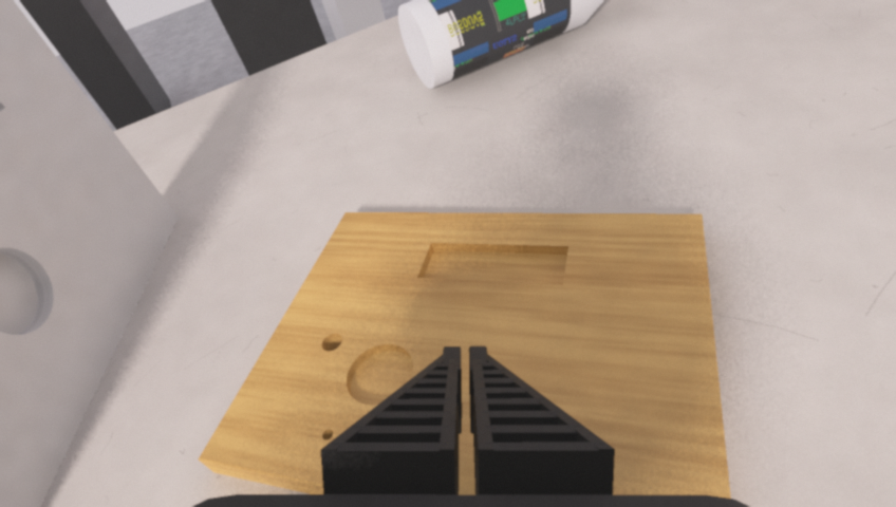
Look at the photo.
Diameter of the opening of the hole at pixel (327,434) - 4 millimeters
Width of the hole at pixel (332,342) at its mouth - 9 millimeters
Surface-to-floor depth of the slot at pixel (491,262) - 5 millimeters
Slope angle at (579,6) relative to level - 79°
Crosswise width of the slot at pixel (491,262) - 22 millimeters
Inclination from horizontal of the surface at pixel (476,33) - 80°
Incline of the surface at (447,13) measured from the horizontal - 43°
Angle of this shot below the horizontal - 42°
